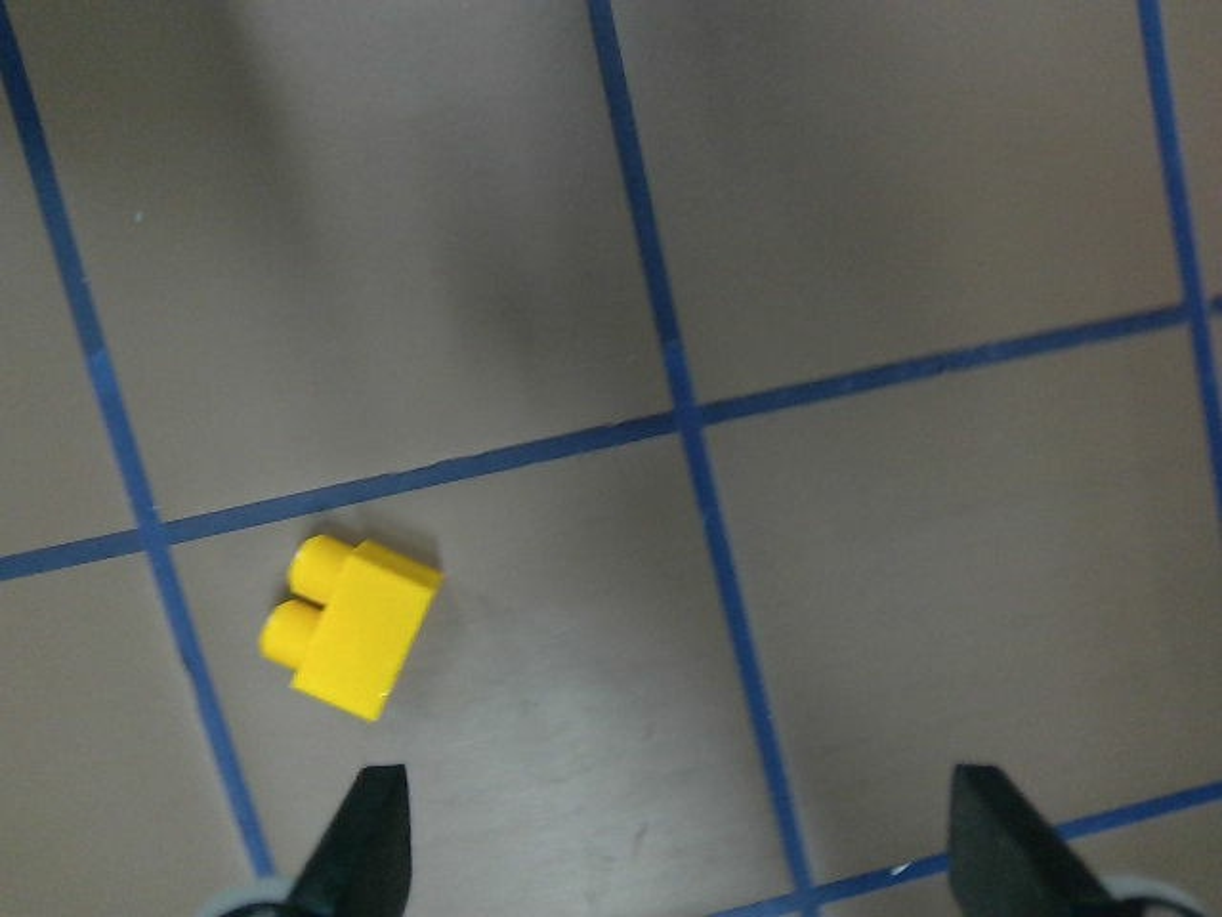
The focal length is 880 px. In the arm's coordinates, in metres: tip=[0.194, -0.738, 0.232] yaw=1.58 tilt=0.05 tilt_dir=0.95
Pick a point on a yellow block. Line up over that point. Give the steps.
Yellow block: pixel (346, 635)
Spot straight below the gripper: (624, 521)
Gap right in the picture ≈ -0.116 m
Gap up in the picture ≈ -0.040 m
Picture right, in the arm's axes = (cos(yaw), sin(yaw)) = (cos(1.58), sin(1.58)) = (-0.009, 1.000)
Picture up, in the arm's axes = (-sin(yaw), cos(yaw)) = (-1.000, -0.009)
Move = gap right * picture right + gap up * picture up = -0.116 * (-0.009, 1.000) + (-0.040) * (-1.000, -0.009) = (0.041, -0.116) m
Target = tip + move = (0.194, -0.738) + (0.041, -0.116) = (0.235, -0.854) m
Length of the move = sqrt(0.041^2 + (-0.116)^2) = 0.123 m
Already lined up (within 0.02 m)? 0.123 >= 0.02, so no
